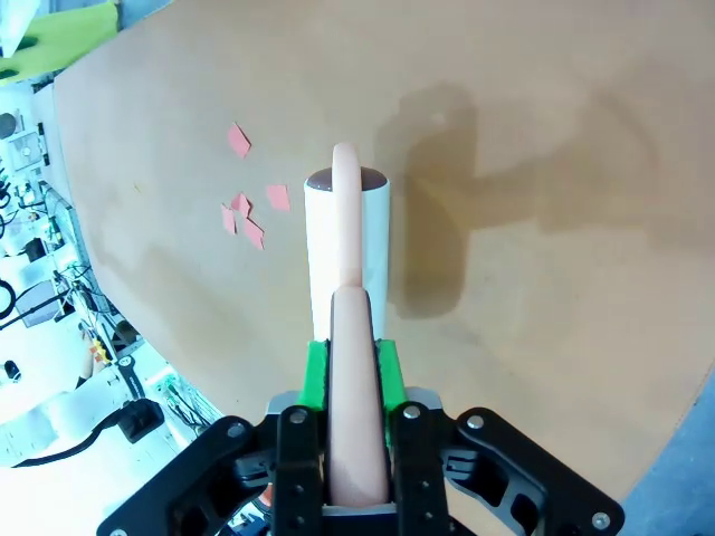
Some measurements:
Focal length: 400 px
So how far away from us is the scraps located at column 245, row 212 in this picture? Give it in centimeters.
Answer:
Approximately 35.3 centimeters
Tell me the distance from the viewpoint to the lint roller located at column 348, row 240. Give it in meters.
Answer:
Approximately 0.171 meters
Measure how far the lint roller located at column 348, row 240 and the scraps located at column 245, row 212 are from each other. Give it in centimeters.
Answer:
Approximately 21.1 centimeters
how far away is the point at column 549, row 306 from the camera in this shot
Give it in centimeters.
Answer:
Approximately 20.6 centimeters
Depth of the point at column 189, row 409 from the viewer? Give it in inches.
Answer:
Approximately 40.2 inches
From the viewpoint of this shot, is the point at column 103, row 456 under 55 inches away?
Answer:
No
